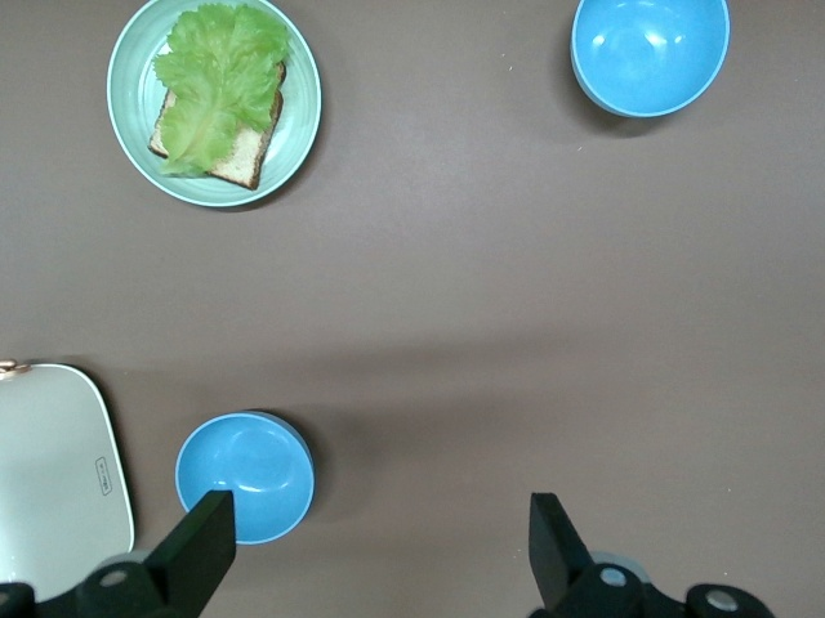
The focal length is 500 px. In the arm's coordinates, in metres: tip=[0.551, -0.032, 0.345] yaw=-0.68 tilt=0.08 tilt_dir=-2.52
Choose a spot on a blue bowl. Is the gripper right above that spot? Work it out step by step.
Blue bowl: at (250, 453)
Going straight down, the gripper lands at: (413, 318)
Error right in the image: about -0.175 m
Error up in the image: about -0.139 m
Image right, in the arm's axes = (cos(yaw), sin(yaw)) = (cos(-0.68), sin(-0.68)) = (0.778, -0.629)
Image up, in the arm's axes = (-sin(yaw), cos(yaw)) = (0.629, 0.778)
Move = error right * image right + error up * image up = -0.175 * (0.778, -0.629) + (-0.139) * (0.629, 0.778) = (-0.224, 0.002) m
Goal = tip + move = (0.551, -0.032) + (-0.224, 0.002) = (0.327, -0.030) m
Distance to move = sqrt((-0.224)^2 + 0.002^2) = 0.224 m
Lined up (within 0.02 m)? 0.224 >= 0.02, so no
